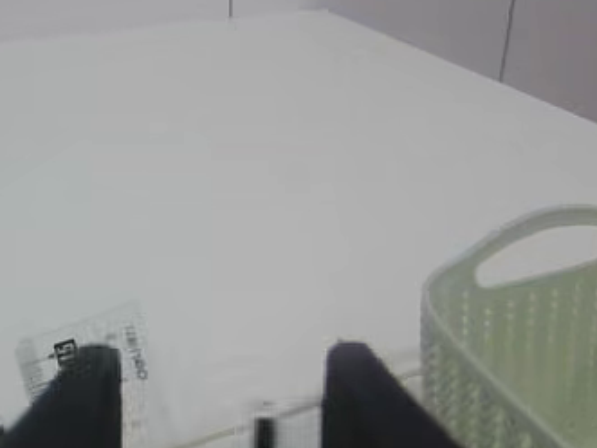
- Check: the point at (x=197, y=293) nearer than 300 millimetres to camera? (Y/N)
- N
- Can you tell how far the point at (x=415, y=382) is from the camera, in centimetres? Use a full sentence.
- The point at (x=415, y=382) is at a depth of 40.8 centimetres.
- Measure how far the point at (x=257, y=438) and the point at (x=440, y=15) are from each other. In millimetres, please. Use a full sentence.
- distance from the point at (x=257, y=438) to the point at (x=440, y=15) is roughly 811 millimetres
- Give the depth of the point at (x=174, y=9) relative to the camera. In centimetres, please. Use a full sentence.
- The distance from the camera to the point at (x=174, y=9) is 88.2 centimetres.
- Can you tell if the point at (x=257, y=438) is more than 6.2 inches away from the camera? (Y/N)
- Y
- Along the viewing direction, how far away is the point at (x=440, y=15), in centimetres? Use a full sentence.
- The depth of the point at (x=440, y=15) is 106.9 centimetres.
